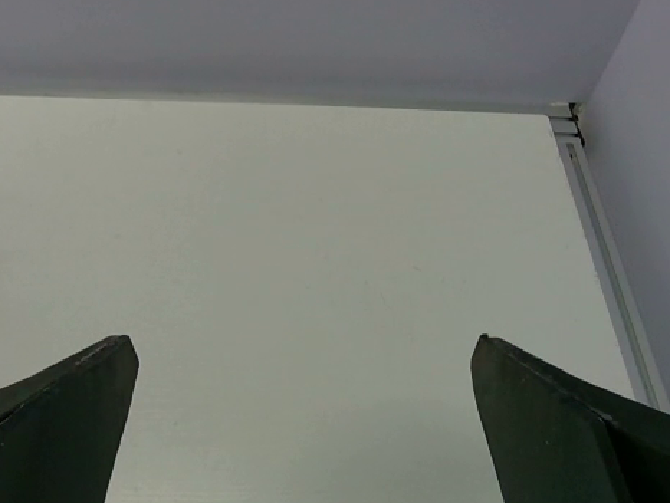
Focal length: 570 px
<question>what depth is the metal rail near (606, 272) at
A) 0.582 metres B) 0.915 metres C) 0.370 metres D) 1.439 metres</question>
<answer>A)</answer>
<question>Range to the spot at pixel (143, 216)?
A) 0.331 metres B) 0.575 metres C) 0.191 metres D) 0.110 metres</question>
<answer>B)</answer>
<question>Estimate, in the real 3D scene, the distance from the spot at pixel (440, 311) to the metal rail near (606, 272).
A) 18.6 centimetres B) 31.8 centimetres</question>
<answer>A)</answer>
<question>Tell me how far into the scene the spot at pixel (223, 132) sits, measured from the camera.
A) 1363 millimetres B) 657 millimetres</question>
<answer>B)</answer>
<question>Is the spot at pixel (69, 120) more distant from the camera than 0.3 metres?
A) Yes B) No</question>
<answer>A)</answer>
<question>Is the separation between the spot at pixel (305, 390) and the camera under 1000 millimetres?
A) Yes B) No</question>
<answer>A)</answer>
